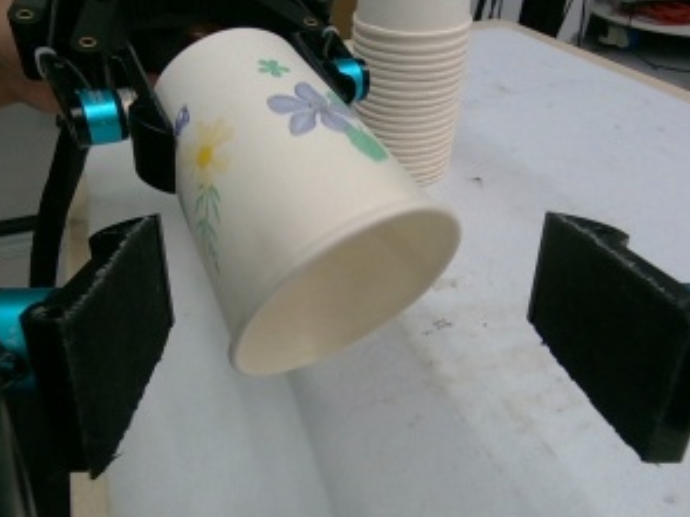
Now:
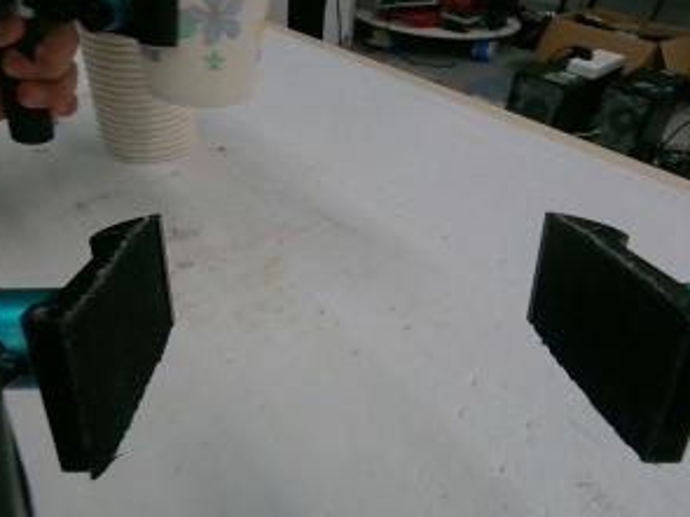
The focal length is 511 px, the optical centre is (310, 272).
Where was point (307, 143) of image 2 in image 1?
[580, 183]
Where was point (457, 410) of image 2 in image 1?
out of view
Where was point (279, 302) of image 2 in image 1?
[560, 398]
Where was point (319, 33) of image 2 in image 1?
[556, 33]
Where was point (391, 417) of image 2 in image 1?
out of view
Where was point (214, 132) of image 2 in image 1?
[467, 157]
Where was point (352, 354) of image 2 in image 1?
[665, 499]
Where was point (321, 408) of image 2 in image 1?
out of view
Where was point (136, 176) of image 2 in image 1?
hidden
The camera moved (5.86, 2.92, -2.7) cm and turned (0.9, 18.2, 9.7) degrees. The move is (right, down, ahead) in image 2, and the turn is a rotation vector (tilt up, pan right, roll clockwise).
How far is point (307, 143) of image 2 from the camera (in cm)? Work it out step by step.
In image 1: (580, 183)
Lens distortion: small
With the camera's turn undone = (580, 183) rotated by (-0.9, -18.2, -9.7) degrees = (382, 173)
Parallax in x = 382 - 307 = 75 px
Pixels from centre = 382 - 310 = 72 px
Depth = (focal length · move right - pixels from centre · move ahead) / parallax = (511 · 5.86 - 72 · (-2.7)) / 75 = (2994.46 - (-194.4)) / 75 = 3188.86 / 75 = 42.5 cm
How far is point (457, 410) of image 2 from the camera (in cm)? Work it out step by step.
In image 1: out of view, so can't triangulate
Depth by eye ≈ 22.0 cm
